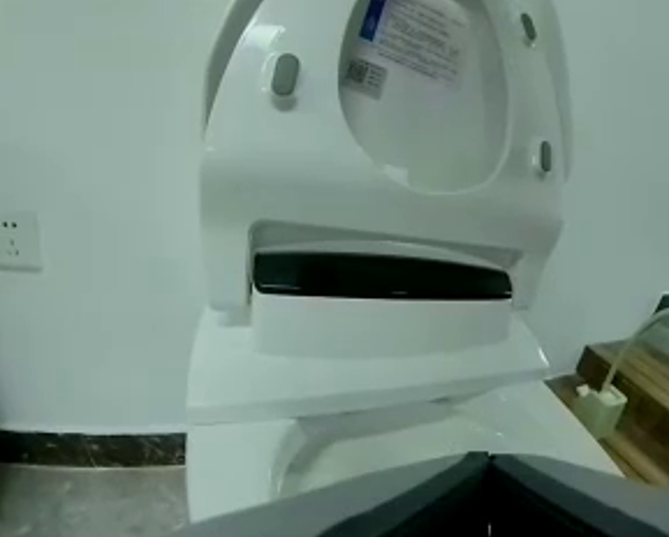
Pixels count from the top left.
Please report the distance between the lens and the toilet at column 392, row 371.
Around 13.5 inches

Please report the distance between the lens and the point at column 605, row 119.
Around 22.5 inches

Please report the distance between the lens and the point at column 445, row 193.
Around 13.0 inches

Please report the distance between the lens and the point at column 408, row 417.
Around 16.5 inches

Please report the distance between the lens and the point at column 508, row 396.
Around 14.2 inches

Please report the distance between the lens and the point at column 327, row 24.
Around 11.7 inches

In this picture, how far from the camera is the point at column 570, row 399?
Around 30.1 inches

